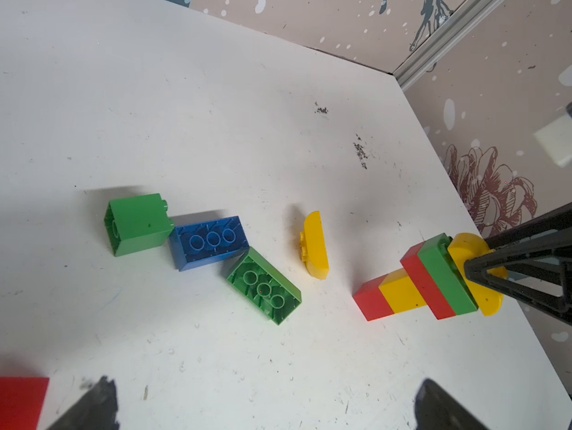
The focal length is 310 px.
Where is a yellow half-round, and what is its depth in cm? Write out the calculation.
Location: (317, 245)
Edges: (307, 217), (318, 278)
Span in the image = √((318 - 307)² + (278 - 217)²) = 62 px
Actual span ≈ 6.2 cm
Distance from the camera = focal length · actual span / span in the image = 310 · 6.2 / 62 = 31.0 cm
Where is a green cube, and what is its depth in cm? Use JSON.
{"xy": [135, 225], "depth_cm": 22.7}
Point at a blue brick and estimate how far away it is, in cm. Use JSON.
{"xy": [210, 241], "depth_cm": 27.8}
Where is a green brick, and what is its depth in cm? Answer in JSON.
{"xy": [263, 287], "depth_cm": 27.5}
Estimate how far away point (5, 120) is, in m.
0.24
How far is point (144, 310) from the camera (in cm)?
23.6
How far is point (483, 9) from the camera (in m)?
0.64
